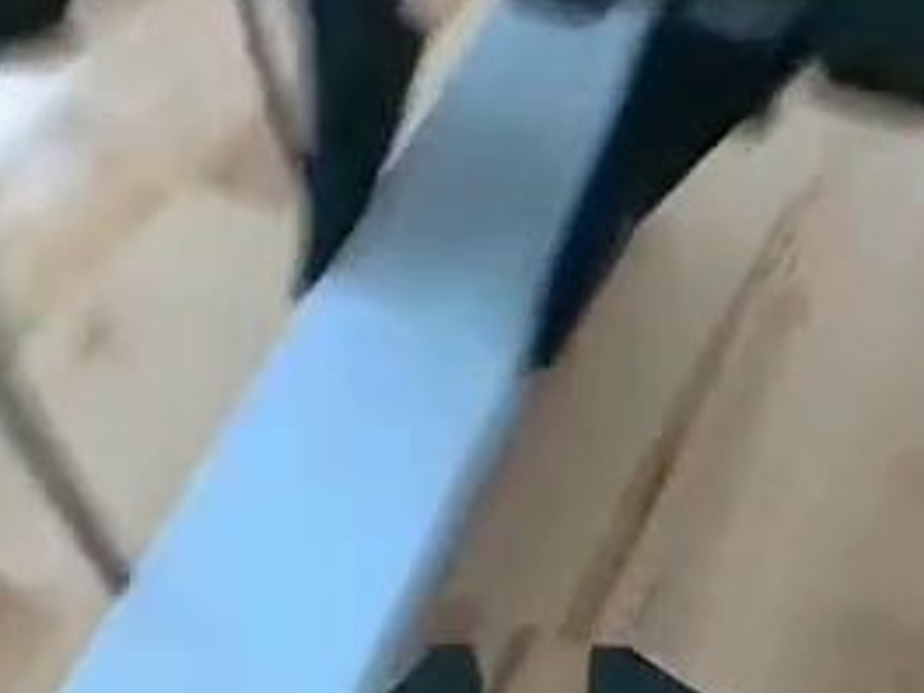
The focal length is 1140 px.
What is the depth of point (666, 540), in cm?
34.5
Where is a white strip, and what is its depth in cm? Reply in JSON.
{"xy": [243, 652], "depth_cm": 19.6}
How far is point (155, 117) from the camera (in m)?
0.474
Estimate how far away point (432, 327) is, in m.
0.240
